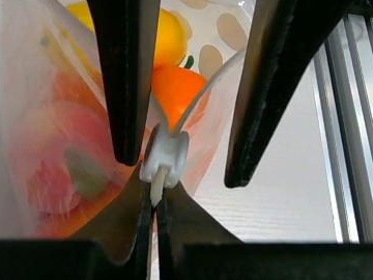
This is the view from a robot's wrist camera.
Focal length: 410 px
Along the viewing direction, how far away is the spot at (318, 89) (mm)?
447 mm
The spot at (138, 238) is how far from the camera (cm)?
8.0 cm
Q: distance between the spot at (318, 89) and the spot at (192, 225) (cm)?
39.2 cm
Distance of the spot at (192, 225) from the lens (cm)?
8.8 cm
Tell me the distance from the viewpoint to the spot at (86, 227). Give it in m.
0.086 m
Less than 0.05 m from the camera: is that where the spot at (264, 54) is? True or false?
false
